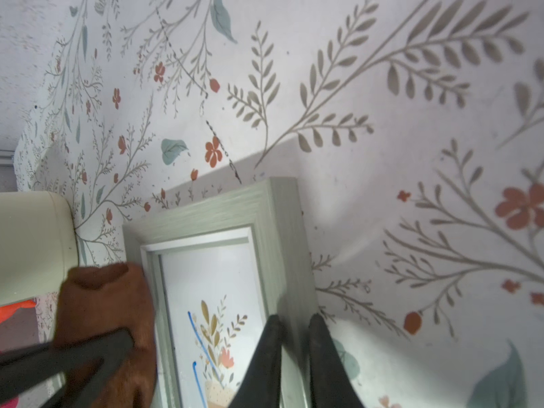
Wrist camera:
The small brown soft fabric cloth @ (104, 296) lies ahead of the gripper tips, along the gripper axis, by 0.033 m.
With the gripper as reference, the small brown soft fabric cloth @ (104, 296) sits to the left.
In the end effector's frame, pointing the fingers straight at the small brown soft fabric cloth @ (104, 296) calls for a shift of 0.114 m left and 0.020 m down.
